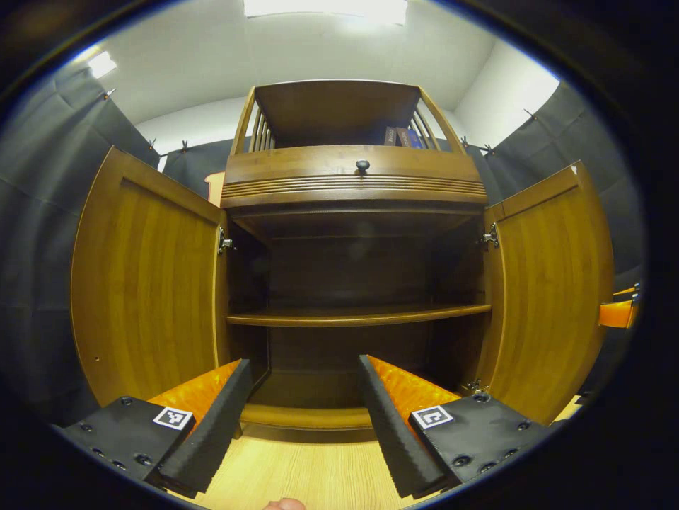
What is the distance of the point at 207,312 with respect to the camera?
336 millimetres

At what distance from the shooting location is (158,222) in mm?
228

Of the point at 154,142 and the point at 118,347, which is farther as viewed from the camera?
the point at 154,142

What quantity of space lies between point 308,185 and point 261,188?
97 mm

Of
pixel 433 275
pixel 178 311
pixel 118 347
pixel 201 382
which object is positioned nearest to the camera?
pixel 201 382

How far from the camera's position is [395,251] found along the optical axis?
78.1 cm

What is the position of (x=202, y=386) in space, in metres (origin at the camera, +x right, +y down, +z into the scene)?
(-0.069, 0.080, 0.084)

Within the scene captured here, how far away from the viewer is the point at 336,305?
0.761 meters

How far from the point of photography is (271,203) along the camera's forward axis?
41.2 centimetres

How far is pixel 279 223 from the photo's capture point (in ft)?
1.716

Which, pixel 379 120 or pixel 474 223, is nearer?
pixel 474 223

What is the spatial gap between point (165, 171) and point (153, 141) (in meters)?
0.313

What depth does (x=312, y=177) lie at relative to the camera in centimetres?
42.9

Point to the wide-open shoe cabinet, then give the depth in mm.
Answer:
(353, 184), 428 mm

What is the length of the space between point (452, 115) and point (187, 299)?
9.536 ft

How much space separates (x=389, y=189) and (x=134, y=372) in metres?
0.537

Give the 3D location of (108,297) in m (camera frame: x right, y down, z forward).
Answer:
(-0.240, 0.051, 0.140)

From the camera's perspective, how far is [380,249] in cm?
77.9
